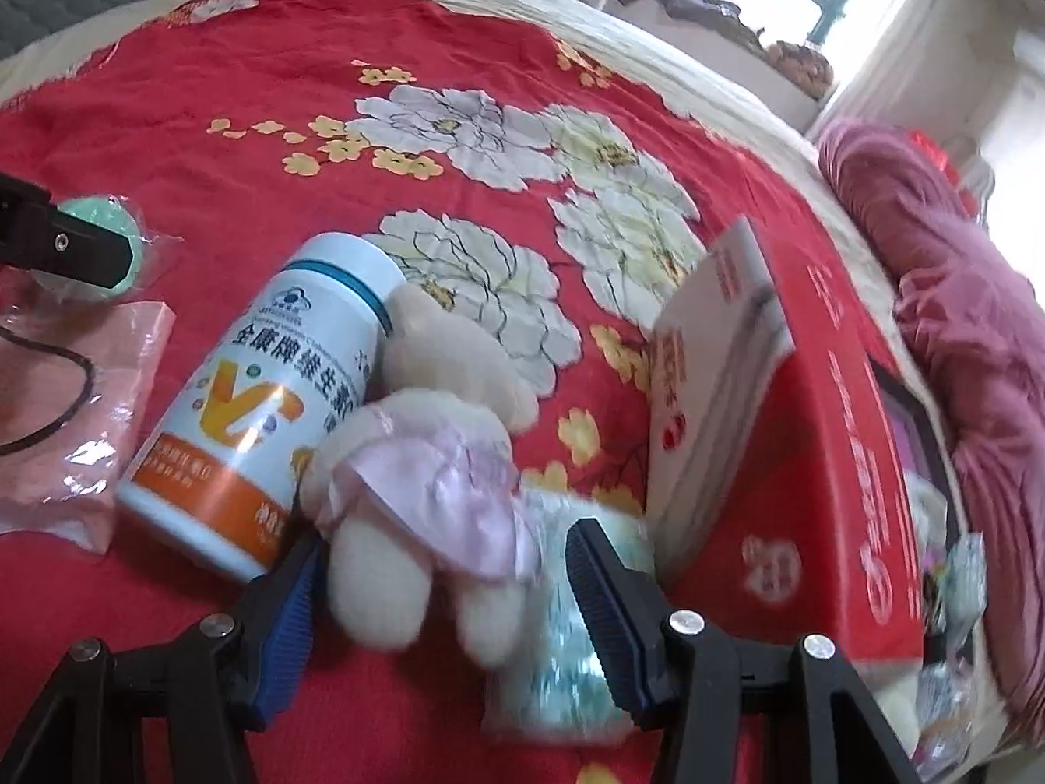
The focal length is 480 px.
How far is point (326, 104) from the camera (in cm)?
28.3
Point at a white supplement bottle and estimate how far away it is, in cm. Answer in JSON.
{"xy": [216, 477], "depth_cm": 9.9}
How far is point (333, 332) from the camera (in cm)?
12.9
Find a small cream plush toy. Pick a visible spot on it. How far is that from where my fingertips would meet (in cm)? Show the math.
Where the fingertips would meet: at (459, 537), depth ≈ 12.9 cm
Small cream plush toy: at (410, 484), depth ≈ 10.1 cm
Forward = object depth − fingertip depth = 10.1 − 12.9 = -2.8 cm
Right of the fingertips ≈ -1.1 cm
Down from the fingertips ≈ -1.9 cm
Distance = √(forward² + right² + down²) = √((-2.8)² + (-1.1)² + (-1.9)²) = 3.6 cm
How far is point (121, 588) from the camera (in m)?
0.104
